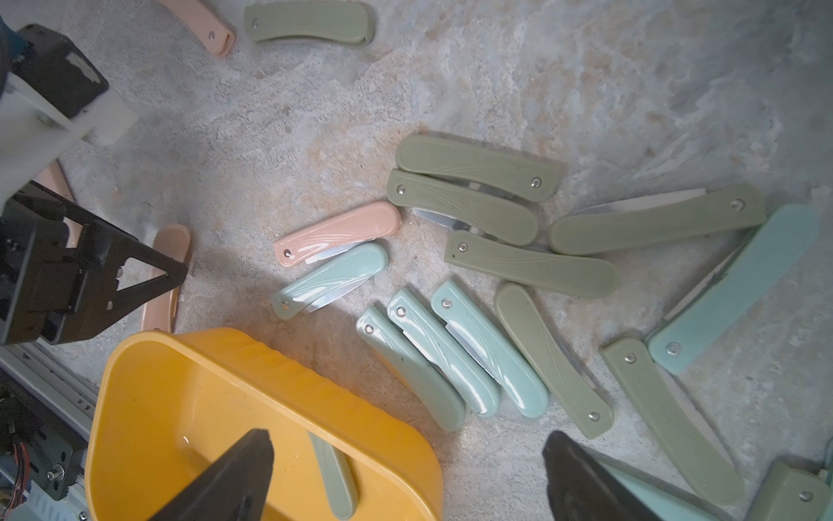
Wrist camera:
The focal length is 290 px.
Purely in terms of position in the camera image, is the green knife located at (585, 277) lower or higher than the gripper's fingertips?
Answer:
higher
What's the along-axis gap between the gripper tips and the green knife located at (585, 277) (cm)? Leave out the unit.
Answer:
9.1
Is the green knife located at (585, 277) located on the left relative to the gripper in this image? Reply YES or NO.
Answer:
NO
